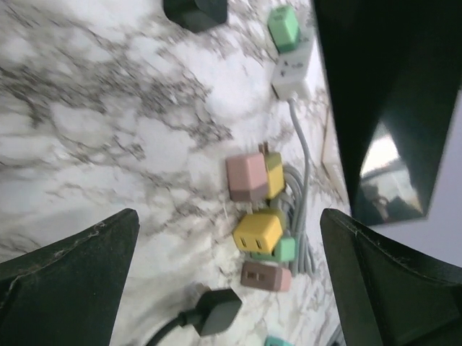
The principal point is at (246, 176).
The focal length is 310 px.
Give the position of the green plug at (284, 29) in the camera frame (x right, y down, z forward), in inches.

(1.9, -7.5, 15.7)

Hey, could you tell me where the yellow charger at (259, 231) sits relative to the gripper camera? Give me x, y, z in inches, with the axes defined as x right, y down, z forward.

(0.5, 2.1, 12.2)

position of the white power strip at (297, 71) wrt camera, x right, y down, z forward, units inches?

(2.6, -5.3, 15.7)

